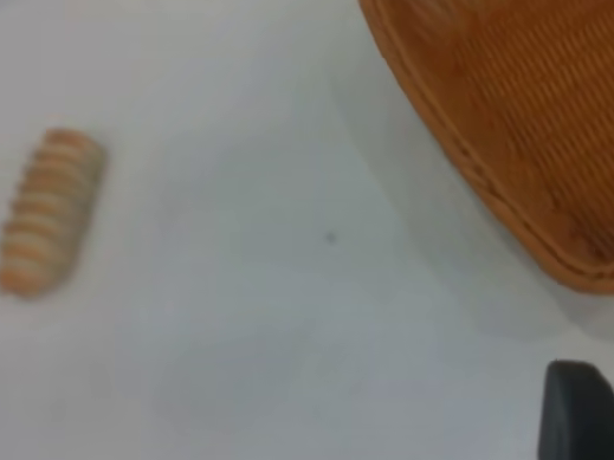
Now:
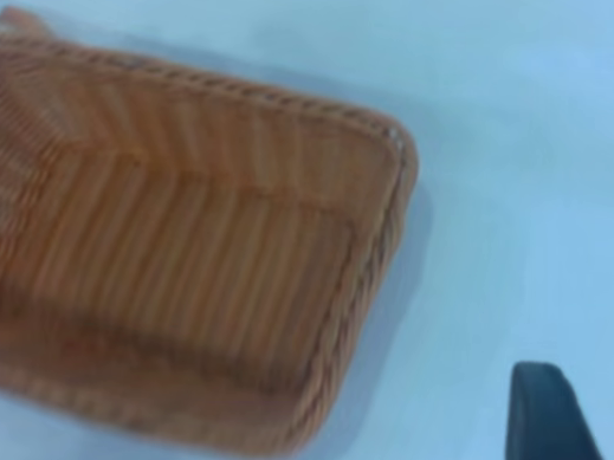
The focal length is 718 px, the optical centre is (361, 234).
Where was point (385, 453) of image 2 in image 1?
[480, 376]
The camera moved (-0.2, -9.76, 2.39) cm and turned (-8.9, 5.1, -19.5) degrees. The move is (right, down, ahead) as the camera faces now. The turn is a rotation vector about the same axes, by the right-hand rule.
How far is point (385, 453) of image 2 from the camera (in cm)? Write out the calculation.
Same point in image 1: (480, 376)
Lens distortion: small
Without the rotation = (480, 376) rotated by (8.9, -5.1, 19.5) degrees = (380, 284)
Parallax in y = 284 - 453 = -169 px
Pixels from centre = 284 - 234 = 50 px
Depth = (focal length * move down - pixels from centre * move ahead) / parallax = (718 * (-9.76) - 50 * 2.39) / (-169) = (-7007.68 - 119.5) / (-169) = -7127.18 / (-169) = 42.2 cm
